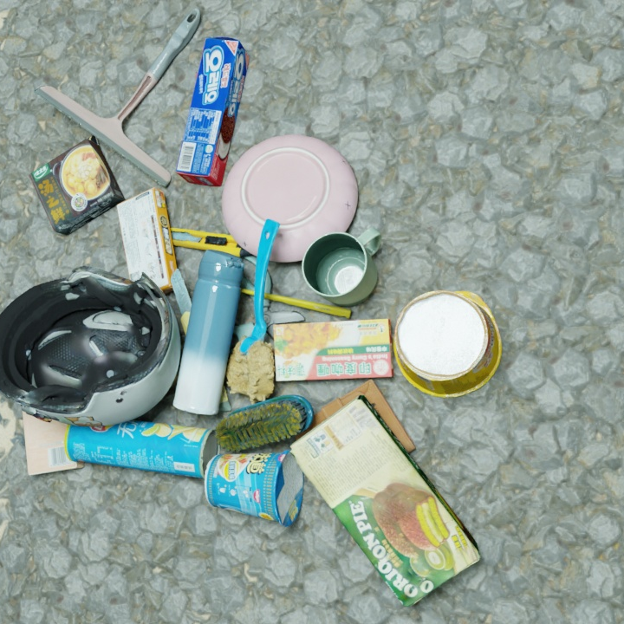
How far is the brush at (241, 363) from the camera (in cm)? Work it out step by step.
Edge pixels: (265, 220), (258, 402)
Actual size parallel to the image plane ≈ 24.2 cm
Apparent size = √((265 - 258)² + (402 - 220)²) = 182 px
Focal length ≈ 800 px
Depth = focal length · actual size / apparent size = 800 · 24.2 / 182 = 106.4 cm
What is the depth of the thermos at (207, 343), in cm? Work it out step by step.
Edge pixels: (224, 252), (194, 414)
Actual size parallel to the image plane ≈ 22.3 cm
Apparent size = √((224 - 194)² + (414 - 252)²) = 165 px
Depth = focal length · actual size / apparent size = 800 · 22.3 / 165 = 108.1 cm
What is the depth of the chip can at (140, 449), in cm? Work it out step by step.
Edge pixels: (66, 434), (216, 453)
Actual size parallel to the image plane ≈ 21.2 cm
Apparent size = √((216 - 66)² + (453 - 434)²) = 151 px
Depth = focal length · actual size / apparent size = 800 · 21.2 / 151 = 112.3 cm
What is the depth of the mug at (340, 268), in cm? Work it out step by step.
Edge pixels: (302, 269), (377, 269)
Actual size parallel to the image plane ≈ 9.8 cm
Apparent size = 377 - 302 = 75 px
Depth = focal length · actual size / apparent size = 800 · 9.8 / 75 = 104.5 cm
